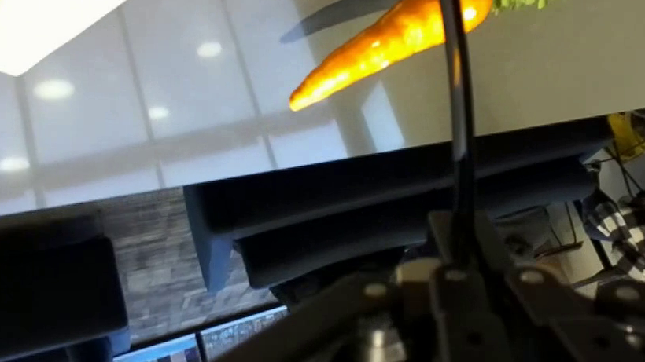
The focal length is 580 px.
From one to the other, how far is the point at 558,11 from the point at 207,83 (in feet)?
0.914

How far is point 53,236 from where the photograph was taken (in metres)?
2.975

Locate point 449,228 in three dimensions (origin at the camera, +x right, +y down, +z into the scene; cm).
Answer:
(3.4, 1.3, 15.3)

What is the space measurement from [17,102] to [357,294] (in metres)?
0.314

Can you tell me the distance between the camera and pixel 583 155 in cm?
236.2

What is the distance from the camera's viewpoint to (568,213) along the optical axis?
183.12 inches

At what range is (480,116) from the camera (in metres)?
0.618

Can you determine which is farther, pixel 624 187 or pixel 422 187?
pixel 624 187

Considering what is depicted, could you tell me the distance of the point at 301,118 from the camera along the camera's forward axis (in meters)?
0.491

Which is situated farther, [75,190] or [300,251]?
[300,251]

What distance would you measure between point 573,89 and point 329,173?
1.327 meters

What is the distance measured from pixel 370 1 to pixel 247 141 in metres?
0.182

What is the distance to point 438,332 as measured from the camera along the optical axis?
0.098 m

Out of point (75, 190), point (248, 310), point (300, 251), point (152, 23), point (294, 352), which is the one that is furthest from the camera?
point (248, 310)

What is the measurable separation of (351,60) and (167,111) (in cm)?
15.1

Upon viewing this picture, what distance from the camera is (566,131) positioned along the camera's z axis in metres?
2.188

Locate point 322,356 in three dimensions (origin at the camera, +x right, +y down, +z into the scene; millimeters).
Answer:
(0, 30, 100)

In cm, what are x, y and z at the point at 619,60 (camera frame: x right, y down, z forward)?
(31.1, -12.6, 58.9)

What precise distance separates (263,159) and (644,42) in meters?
0.398

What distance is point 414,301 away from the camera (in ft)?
0.407

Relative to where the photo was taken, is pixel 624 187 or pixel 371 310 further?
pixel 624 187

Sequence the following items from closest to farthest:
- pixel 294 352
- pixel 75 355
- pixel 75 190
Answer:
pixel 294 352
pixel 75 190
pixel 75 355

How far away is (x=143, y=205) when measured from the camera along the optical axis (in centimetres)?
305.6
